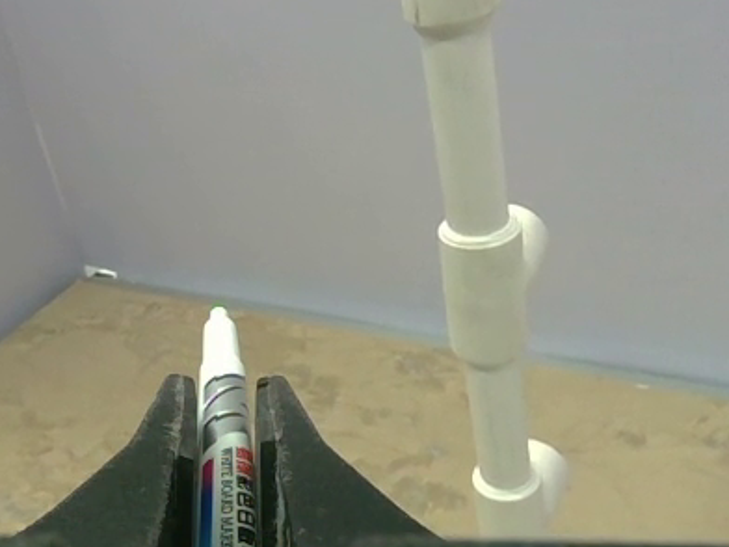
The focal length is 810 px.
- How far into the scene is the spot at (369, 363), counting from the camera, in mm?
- 811 mm
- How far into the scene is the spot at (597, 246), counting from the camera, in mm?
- 743 mm
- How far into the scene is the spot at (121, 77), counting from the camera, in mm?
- 878 mm
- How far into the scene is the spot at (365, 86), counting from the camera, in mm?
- 760 mm
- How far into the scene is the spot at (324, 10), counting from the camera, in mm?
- 739 mm
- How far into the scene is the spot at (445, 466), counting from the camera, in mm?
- 683 mm
